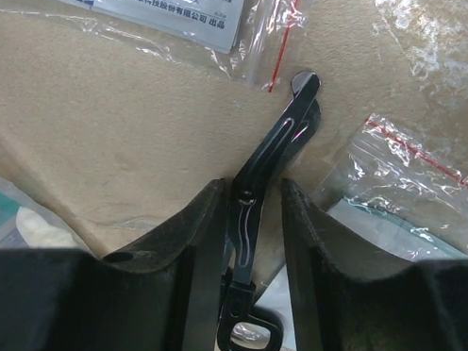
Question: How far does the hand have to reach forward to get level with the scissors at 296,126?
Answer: 0.010 meters

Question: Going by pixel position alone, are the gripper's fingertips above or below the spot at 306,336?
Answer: above

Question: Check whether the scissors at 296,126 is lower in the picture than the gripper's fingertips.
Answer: no

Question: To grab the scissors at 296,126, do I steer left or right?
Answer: right

